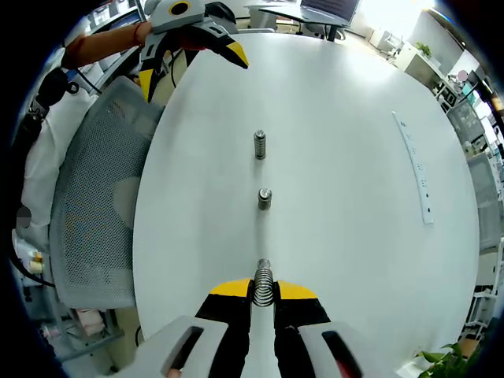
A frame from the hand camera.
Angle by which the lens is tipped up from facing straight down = 18 degrees
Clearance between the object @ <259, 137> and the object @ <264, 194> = 6.7 centimeters
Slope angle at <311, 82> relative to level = 0 degrees
